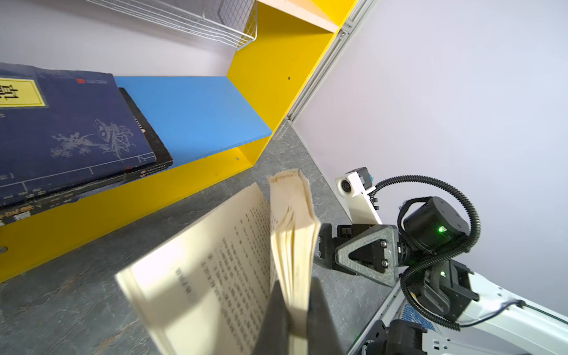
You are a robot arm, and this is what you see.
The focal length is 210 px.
* **depth reading for the point at (304,110):** 907 mm
* **depth reading for the point at (116,309):** 343 mm
* **depth reading for the point at (497,162):** 534 mm
